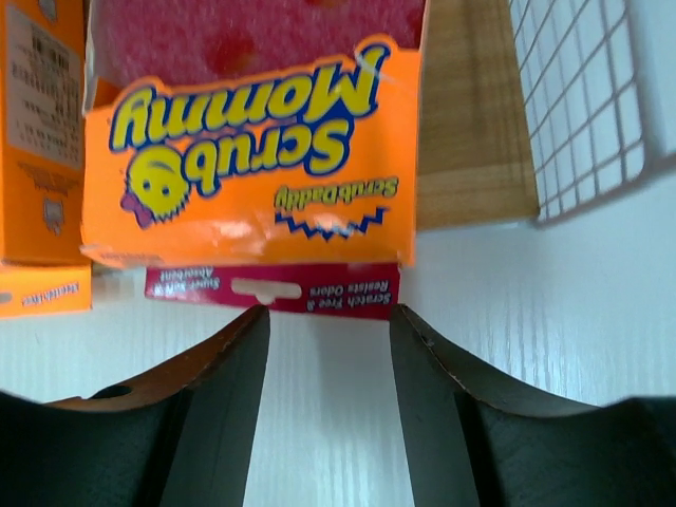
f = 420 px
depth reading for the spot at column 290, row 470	0.164 meters.
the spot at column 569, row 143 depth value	0.151 meters.
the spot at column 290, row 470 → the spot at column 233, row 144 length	0.127 meters.
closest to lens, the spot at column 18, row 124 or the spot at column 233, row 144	The spot at column 233, row 144.
